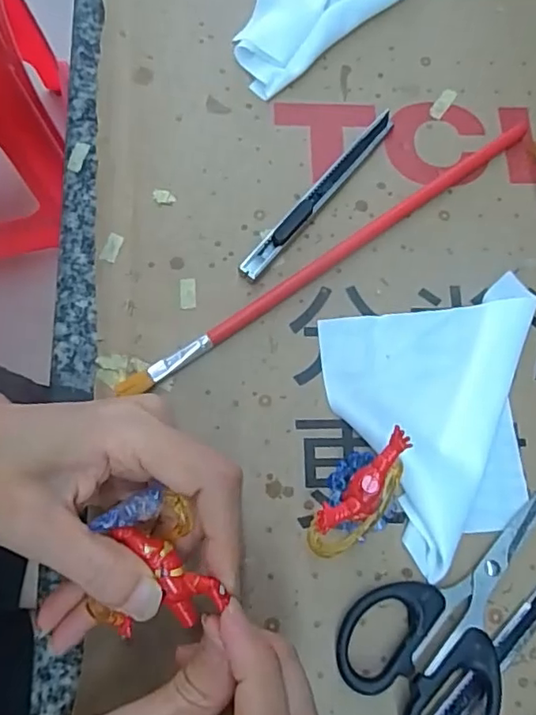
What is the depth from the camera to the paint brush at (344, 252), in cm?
29.2
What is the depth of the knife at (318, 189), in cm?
29.9
